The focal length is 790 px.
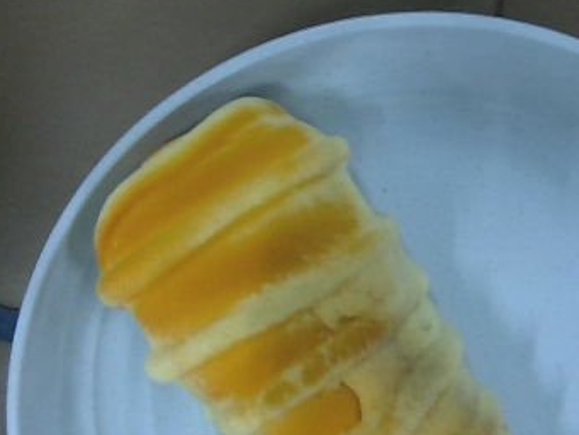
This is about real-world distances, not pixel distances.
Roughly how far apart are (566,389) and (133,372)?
0.120 m

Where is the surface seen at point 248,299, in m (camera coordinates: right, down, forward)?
(-0.009, 0.018, 0.180)

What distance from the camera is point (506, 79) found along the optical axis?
192 millimetres

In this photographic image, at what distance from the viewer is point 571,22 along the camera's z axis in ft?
0.667

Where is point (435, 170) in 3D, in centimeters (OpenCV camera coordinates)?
(3.9, -1.3, 21.0)

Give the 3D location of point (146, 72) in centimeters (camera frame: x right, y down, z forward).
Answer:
(-3.8, -4.0, 21.9)

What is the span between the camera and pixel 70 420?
221 mm

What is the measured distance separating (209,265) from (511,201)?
0.083m

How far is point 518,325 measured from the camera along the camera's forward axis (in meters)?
0.215

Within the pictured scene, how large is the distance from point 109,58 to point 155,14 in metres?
0.017

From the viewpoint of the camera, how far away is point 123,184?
194 mm

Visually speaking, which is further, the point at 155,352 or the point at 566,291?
the point at 566,291

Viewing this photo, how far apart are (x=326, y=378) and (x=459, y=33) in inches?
3.41

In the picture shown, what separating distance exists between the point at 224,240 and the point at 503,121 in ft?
0.257

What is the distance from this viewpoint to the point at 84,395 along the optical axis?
22.2 cm

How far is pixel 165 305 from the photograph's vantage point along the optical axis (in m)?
0.185

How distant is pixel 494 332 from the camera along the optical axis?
0.710 ft

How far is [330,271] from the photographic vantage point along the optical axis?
18.3 centimetres

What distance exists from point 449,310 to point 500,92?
0.062 meters
